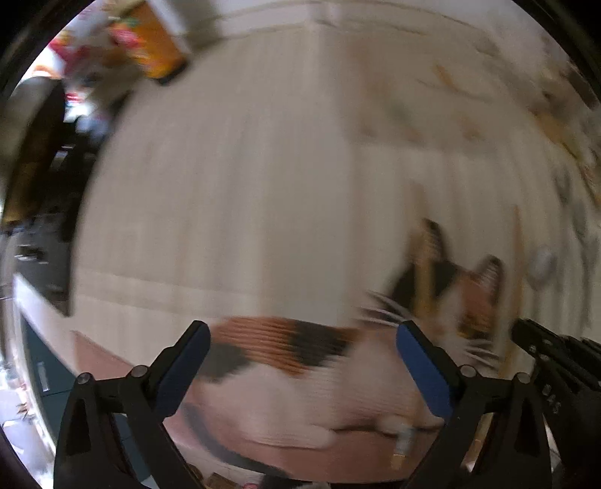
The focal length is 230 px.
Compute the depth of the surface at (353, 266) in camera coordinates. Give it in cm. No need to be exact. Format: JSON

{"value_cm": 15}

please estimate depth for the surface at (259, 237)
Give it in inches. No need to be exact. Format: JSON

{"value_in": 6}

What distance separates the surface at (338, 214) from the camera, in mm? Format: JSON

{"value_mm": 155}

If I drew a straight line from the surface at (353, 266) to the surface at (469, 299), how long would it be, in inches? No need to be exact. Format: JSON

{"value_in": 4}

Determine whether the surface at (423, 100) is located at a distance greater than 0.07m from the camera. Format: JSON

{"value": true}

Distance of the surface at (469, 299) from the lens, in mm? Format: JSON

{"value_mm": 133}

